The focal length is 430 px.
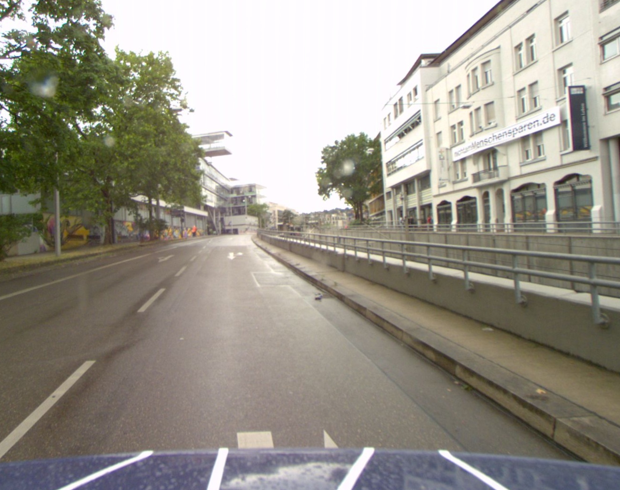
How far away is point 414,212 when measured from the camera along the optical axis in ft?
212

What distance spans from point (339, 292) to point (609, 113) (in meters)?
26.7

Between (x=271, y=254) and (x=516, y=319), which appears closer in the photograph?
(x=516, y=319)

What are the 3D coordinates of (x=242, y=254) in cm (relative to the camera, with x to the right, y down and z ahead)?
(-401, 54, 2372)

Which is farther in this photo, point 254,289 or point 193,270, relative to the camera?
point 193,270

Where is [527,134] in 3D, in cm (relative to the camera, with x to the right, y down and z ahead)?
(1501, -804, 3481)

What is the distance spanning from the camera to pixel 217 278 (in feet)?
44.6

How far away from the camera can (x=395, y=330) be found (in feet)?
21.1

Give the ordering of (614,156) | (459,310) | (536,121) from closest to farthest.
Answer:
(459,310) → (614,156) → (536,121)

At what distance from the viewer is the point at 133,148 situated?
2369 cm

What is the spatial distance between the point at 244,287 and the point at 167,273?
5038 mm

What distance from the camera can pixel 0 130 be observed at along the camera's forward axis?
1801cm

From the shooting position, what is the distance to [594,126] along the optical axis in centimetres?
2997

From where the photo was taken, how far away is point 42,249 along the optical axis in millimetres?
30095

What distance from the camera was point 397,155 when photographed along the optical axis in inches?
2361

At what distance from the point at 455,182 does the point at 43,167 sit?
3823 cm

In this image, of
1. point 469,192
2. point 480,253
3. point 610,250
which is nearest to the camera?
point 610,250

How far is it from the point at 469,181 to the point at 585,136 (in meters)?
13.6

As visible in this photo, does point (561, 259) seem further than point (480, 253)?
No

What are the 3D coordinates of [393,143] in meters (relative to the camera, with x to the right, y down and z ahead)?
(10.30, -13.69, 61.03)

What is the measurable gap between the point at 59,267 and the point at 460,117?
38558 mm

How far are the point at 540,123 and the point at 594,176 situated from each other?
18.7 ft

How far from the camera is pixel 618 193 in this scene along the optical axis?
29.3 m
